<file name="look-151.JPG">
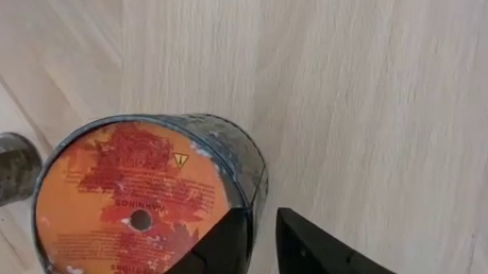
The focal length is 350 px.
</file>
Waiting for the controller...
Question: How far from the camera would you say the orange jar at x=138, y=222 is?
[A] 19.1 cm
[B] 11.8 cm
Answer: B

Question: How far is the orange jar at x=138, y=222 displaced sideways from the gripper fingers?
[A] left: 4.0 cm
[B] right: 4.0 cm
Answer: A

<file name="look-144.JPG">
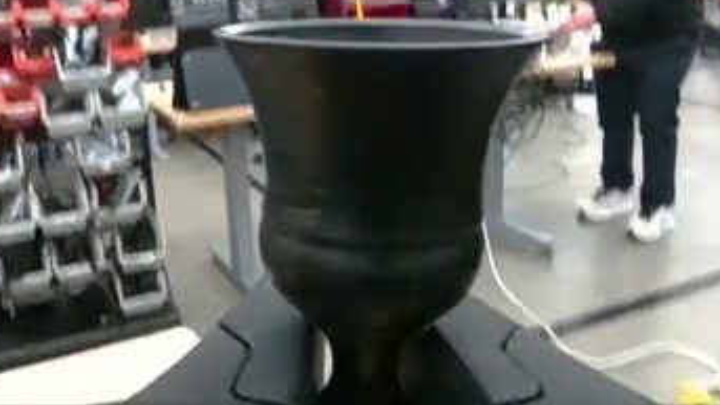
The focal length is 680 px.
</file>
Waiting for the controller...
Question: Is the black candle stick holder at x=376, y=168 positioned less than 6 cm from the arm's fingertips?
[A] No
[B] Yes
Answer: B

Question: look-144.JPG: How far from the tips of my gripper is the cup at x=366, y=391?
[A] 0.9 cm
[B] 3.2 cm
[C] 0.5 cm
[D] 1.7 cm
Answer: B

